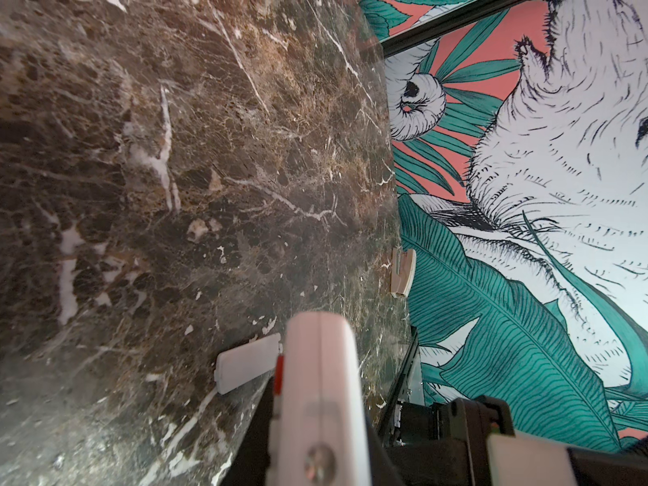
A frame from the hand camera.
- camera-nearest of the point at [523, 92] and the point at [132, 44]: the point at [132, 44]
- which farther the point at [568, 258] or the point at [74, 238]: the point at [568, 258]
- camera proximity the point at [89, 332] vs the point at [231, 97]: the point at [89, 332]
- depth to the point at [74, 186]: 11.8 cm
